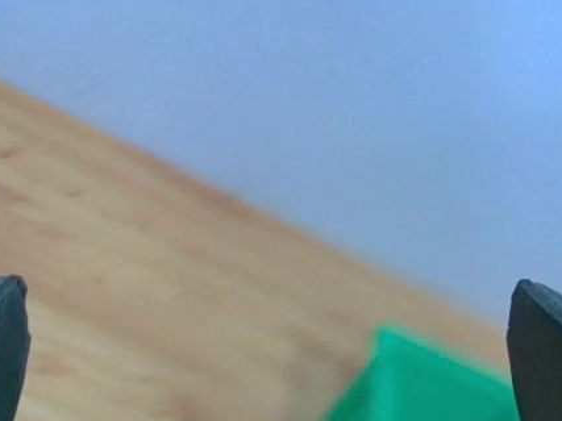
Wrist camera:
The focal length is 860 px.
Camera-wise, the surface at (536,24) or the surface at (312,170), which is closer?

The surface at (536,24)

Compute the depth of the surface at (498,104) in camera coordinates.

0.652 m

Report the depth value at the surface at (241,92).

0.681 m

How far off is the surface at (241,92) from the surface at (312,170)?

0.089 m

How far is the surface at (392,25) from me, looking through this camera?

0.630 m

